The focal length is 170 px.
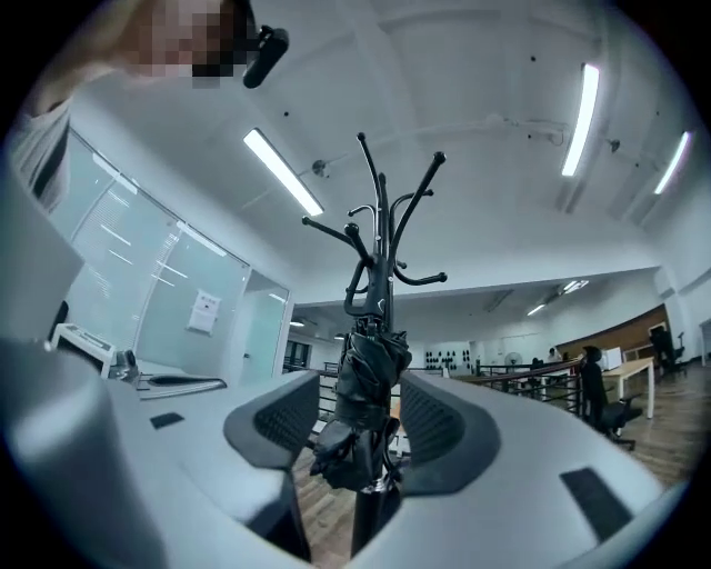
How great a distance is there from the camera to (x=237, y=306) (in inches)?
88.78

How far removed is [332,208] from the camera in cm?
290.7

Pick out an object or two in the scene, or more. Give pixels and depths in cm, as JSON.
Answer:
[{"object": "rack", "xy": [383, 211], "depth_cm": 40.2}, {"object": "umbrella", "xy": [372, 378], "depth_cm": 18.0}]

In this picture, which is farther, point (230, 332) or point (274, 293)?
point (274, 293)

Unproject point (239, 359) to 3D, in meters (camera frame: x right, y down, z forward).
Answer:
(-2.025, 1.269, 2.408)

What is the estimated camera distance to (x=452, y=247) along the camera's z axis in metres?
2.50

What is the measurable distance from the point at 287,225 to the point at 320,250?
98.7 cm

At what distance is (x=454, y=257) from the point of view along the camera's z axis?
2.43 metres

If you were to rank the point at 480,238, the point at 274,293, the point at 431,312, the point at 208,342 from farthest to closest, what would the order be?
the point at 431,312 > the point at 274,293 > the point at 480,238 > the point at 208,342

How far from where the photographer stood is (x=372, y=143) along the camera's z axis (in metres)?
1.90

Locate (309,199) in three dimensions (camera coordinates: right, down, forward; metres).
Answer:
(-0.573, -1.041, 1.849)

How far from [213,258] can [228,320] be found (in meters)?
0.93

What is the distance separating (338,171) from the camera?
7.533ft

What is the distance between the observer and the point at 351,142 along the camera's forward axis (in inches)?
74.33

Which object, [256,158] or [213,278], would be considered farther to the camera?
[213,278]

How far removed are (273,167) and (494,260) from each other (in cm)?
319.5

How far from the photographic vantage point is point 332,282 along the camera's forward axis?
10.296ft

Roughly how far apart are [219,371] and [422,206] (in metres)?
4.19
